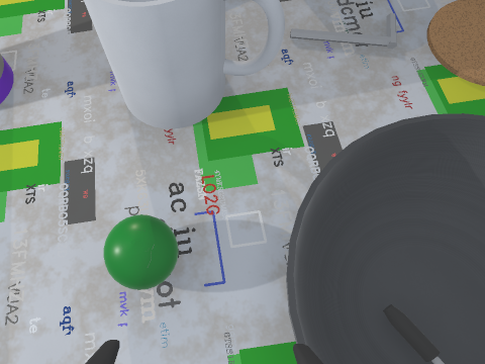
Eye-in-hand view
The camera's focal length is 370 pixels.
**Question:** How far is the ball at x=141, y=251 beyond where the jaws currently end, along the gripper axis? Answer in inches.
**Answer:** 2.3 in

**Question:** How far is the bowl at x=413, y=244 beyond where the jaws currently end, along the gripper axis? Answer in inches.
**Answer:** 3.6 in

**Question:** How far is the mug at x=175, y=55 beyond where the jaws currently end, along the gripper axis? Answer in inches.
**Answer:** 3.8 in

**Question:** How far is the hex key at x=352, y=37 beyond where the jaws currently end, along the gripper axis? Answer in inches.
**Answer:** 7.5 in

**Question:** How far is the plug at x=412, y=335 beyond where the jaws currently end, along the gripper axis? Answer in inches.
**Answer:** 2.1 in

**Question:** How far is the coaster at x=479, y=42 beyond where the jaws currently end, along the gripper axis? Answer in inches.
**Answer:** 7.3 in

